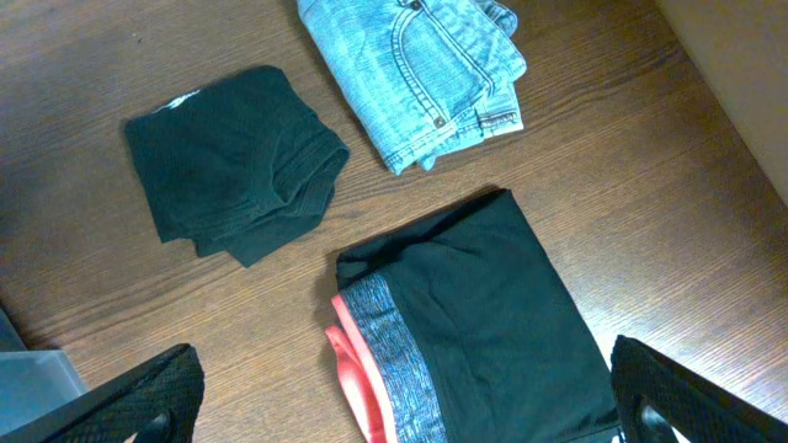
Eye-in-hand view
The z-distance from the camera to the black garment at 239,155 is 13 in.
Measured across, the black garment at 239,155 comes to 6 in.
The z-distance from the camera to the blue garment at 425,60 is 14 in.
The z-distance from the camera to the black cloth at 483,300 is 13 in.
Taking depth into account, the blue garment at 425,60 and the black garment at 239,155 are 7 in apart.
